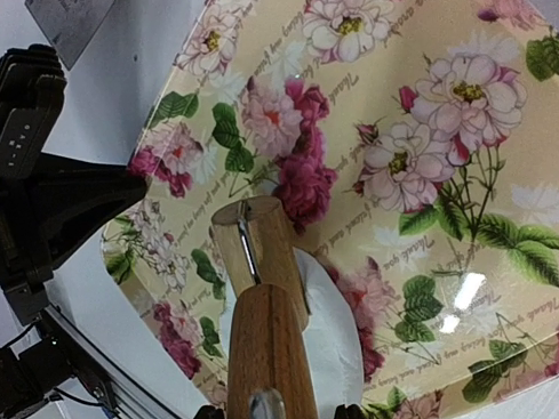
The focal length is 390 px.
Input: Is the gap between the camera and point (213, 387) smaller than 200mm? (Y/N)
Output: N
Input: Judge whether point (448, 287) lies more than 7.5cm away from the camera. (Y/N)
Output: Y
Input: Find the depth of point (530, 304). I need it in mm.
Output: 133mm
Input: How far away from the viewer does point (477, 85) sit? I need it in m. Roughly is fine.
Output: 0.12m
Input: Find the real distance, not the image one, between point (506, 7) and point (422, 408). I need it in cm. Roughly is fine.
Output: 18cm
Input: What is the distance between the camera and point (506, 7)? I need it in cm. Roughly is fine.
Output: 10cm
